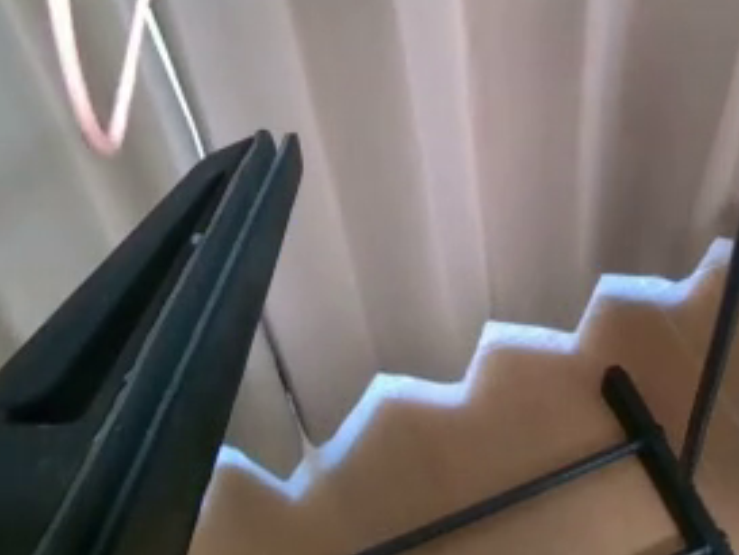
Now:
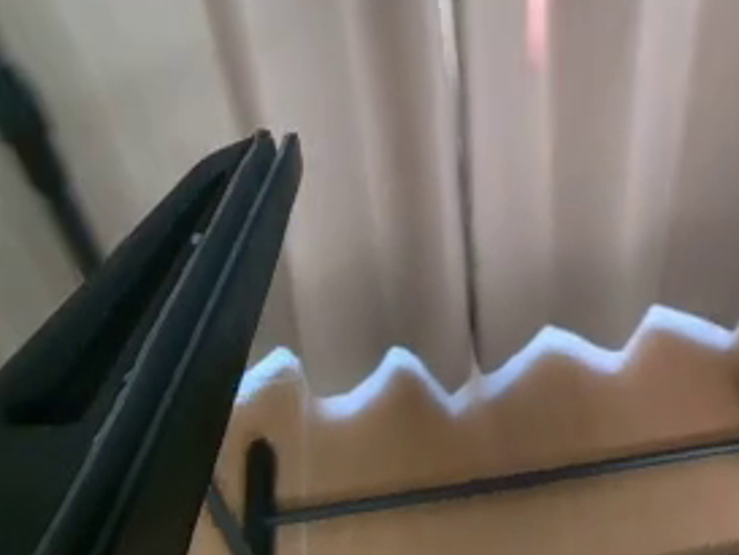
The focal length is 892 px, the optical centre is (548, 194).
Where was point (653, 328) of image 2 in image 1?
[492, 348]
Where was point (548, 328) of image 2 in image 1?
[379, 377]
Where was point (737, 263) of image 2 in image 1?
[561, 265]
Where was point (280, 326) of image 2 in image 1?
hidden
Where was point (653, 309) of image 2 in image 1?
[488, 327]
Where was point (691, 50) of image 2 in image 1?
[464, 52]
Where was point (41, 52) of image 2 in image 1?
out of view
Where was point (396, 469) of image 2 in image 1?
out of view
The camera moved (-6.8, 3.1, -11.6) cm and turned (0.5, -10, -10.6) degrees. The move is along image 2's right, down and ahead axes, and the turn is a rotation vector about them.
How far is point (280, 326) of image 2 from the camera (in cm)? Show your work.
Same point in image 1: hidden, so can't triangulate
Depth ≈ 126.7 cm
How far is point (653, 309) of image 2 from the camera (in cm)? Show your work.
Same point in image 1: (488, 327)
Lens distortion: small
Without the rotation = (488, 327) rotated by (-0.5, 10, 10.6) degrees = (619, 336)
Disparity in x = 619 − 653 = -34 px
Pixels from centre = 619 − 548 = 71 px
Depth = (focal length × move right − pixels from centre × move ahead) ÷ disparity = (892 × (-6.8) − 71 × (-11.6)) ÷ (-34) = (-6065.6 − (-823.6)) ÷ (-34) = -5242 ÷ (-34) = 154.2 cm
